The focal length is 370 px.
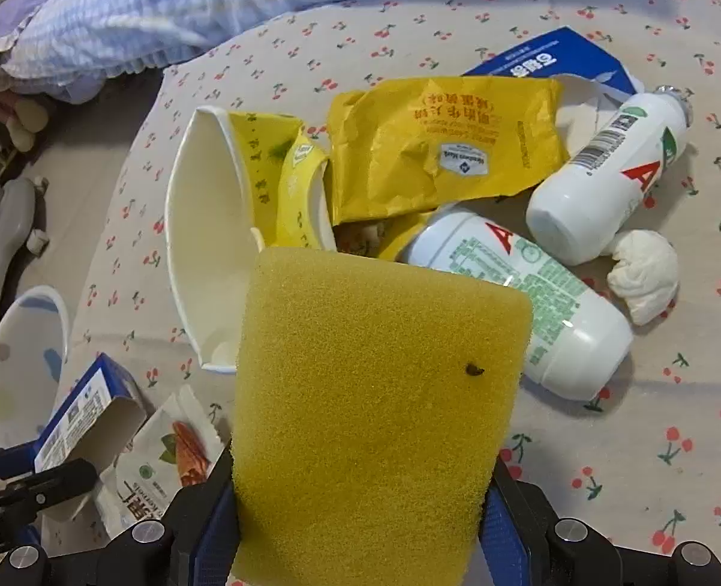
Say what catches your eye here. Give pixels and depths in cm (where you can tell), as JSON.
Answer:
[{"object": "yellow wrapper", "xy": [444, 148], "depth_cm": 15.6}, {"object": "yellow sponge", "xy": [372, 424], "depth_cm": 8.4}, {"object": "tissue wad", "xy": [645, 274], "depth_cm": 13.4}, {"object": "crushed yellow paper bowl", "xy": [216, 232]}, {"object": "blue pack", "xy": [552, 64], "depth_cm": 17.3}]

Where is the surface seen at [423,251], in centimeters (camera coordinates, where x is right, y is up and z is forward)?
(2.4, 1.6, 15.3)

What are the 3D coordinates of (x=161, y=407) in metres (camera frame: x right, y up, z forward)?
(-0.112, -0.063, 0.199)

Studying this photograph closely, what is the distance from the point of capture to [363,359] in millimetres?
84

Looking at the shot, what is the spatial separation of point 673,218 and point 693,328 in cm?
5.4

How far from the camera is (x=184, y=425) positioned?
0.191 meters

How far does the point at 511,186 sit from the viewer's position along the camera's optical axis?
0.509ft

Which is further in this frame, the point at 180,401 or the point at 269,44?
the point at 269,44

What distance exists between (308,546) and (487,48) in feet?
0.890

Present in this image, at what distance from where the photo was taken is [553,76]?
17.0 centimetres

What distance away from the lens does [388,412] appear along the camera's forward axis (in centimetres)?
8.4

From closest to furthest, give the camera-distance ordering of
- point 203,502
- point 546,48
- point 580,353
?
point 203,502 < point 580,353 < point 546,48

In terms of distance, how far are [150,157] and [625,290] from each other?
34.5cm

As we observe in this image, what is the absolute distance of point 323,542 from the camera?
8.4cm

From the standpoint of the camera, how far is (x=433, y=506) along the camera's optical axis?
0.084 meters

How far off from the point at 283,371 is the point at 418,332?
0.030 metres

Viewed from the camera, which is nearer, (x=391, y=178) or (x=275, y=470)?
(x=275, y=470)

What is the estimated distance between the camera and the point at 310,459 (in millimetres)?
84
